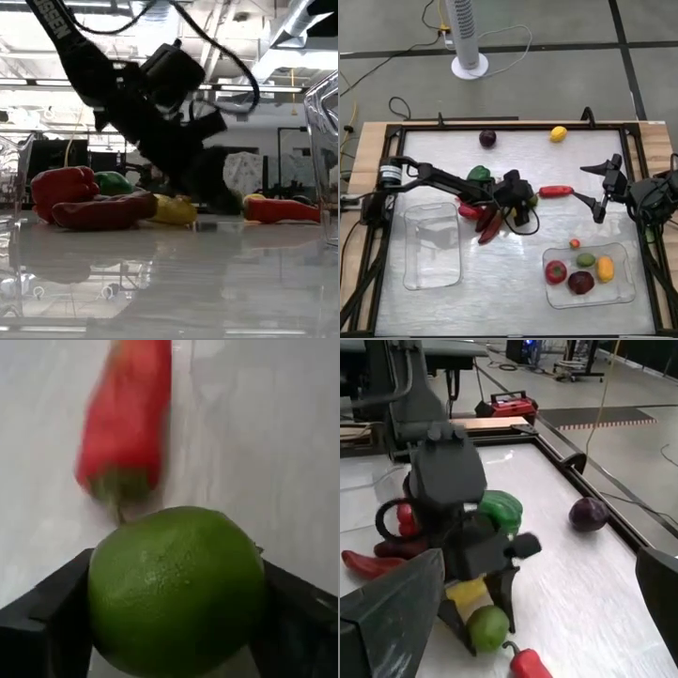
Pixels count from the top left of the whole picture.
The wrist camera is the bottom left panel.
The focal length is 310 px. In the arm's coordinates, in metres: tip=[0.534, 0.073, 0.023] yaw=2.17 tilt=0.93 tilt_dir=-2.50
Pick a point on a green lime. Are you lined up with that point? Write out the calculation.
Green lime: at (175, 589)
Going straight down, the gripper lands at: (166, 565)
Error right in the picture ≈ 0.001 m
Error up in the picture ≈ -0.020 m
Picture right, in the arm's axes = (cos(yaw), sin(yaw)) = (cos(2.17), sin(2.17)) = (-0.564, 0.826)
Picture up, in the arm's axes = (-sin(yaw), cos(yaw)) = (-0.826, -0.564)
Move = error right × picture right + error up × picture up = 0.001 × (-0.564, 0.826) + (-0.020) × (-0.826, -0.564) = (0.016, 0.012) m
Target = tip + move = (0.534, 0.073) + (0.016, 0.012) = (0.550, 0.085) m
Length of the move = √(0.016² + 0.012²) = 0.02000 m
Lined up (within 0.02 m)? 0.02000 ≥ 0.02, so no
